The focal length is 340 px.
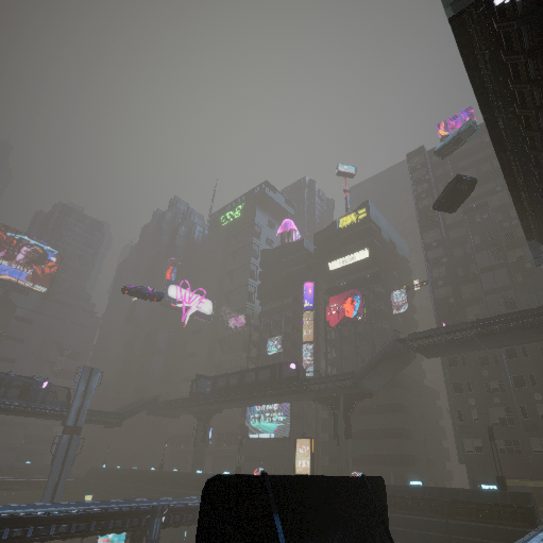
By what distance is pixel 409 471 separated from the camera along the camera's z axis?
3773 centimetres

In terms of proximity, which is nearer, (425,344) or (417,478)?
(425,344)

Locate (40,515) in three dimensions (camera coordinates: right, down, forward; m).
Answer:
(-15.39, 16.47, 22.93)

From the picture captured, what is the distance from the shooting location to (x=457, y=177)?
993 inches

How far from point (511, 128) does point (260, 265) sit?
195ft

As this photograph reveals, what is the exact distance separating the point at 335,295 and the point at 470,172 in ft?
87.5

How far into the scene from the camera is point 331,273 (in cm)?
5852

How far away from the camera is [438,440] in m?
47.1

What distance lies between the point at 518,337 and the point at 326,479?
28.7 m

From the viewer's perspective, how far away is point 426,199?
5023 centimetres

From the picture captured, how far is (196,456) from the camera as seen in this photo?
51.0 m

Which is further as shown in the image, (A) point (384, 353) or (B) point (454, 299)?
(B) point (454, 299)

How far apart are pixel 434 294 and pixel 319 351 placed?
23.3 meters

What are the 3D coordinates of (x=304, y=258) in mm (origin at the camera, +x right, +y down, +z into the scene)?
(6492, -2240, 64692)

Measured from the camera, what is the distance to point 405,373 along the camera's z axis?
160 feet

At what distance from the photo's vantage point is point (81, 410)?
47511mm

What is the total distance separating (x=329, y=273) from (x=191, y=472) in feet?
124

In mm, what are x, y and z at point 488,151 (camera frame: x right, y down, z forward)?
(32040, -17544, 49192)

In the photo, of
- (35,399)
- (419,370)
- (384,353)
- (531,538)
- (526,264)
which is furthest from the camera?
(419,370)

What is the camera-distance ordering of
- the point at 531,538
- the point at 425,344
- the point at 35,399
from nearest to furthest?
the point at 531,538 → the point at 425,344 → the point at 35,399

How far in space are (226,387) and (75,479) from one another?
43.0 metres

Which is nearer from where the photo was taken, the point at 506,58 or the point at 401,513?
the point at 506,58

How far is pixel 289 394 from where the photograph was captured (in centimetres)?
4131
